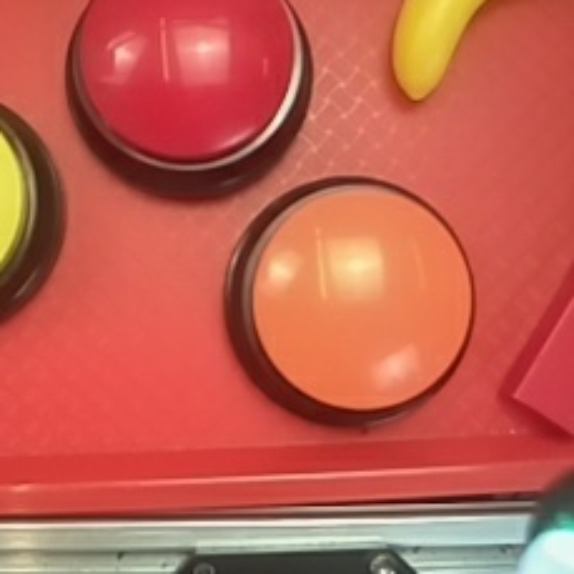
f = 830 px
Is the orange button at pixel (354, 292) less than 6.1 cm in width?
no

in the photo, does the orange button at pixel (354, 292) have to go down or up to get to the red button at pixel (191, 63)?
up

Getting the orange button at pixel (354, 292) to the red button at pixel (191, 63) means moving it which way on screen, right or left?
left

